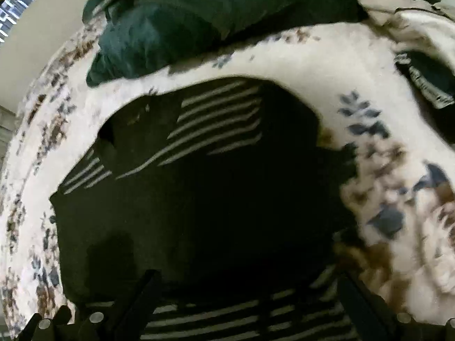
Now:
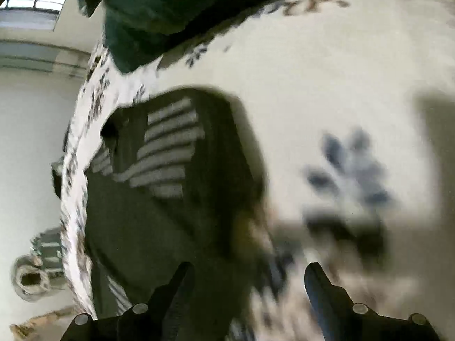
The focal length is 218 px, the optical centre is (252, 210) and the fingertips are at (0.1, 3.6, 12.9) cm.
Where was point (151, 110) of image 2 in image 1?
[186, 96]
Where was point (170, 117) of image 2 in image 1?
[215, 97]
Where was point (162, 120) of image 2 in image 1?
[204, 101]
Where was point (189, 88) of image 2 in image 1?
[232, 77]
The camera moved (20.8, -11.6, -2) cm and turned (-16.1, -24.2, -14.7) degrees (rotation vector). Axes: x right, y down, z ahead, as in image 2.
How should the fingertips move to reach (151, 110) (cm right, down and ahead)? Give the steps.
Match in image 1: (186, 96)
Lens distortion: large, but it has little effect on this depth
Without the rotation = (186, 96) rotated by (16.1, 24.2, 14.7) degrees = (323, -1)
Parallax in x = 323 − 151 = 172 px
Pixels from centre = 323 − 252 = 71 px
Depth = (focal length × move right − pixels from centre × move ahead) ÷ parallax = (218 × 20.8 − 71 × (-2)) ÷ 172 = (4534.4 − (-142)) ÷ 172 = 4676.4 ÷ 172 = 27.2 cm
Right of the camera ≈ -14.8 cm
Down from the camera ≈ -14.8 cm
From the fingertips = (right, down, depth) − fingertips = (-14.8, -14.8, 27.2) − (0.1, 3.6, 12.9) = (-14.9, -18.4, 14.3) cm
Is that point where the fingertips would close? no
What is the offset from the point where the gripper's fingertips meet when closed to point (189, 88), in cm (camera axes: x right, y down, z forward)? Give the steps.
Match in image 1: (232, 77)
Lens distortion: too large to triangulate
Depth by eye ≈ 21.7 cm
Right of the camera ≈ -7.3 cm
Down from the camera ≈ -14.1 cm
From the fingertips = (right, down, depth) − fingertips = (-7.3, -14.1, 21.7) − (0.1, 3.6, 12.9) = (-7.4, -17.7, 8.8) cm
Is that point where the fingertips would close? no
